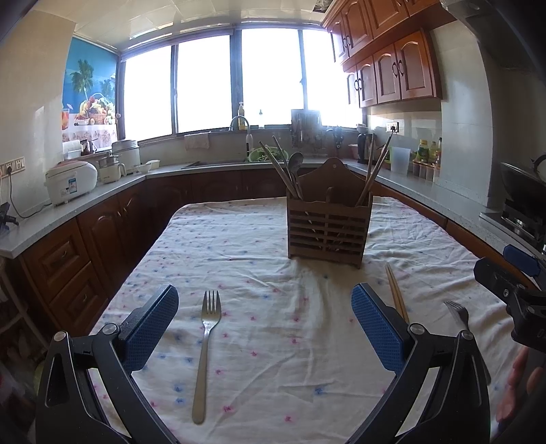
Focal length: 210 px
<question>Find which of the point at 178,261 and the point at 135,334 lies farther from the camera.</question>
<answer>The point at 178,261.</answer>
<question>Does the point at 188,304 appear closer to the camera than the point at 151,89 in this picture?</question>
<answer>Yep.</answer>
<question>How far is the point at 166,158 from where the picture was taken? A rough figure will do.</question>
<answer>1.8 m.</answer>
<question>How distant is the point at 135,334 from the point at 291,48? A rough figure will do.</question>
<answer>2.4 m.</answer>
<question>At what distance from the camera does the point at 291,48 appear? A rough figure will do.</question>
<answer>1.6 m.</answer>
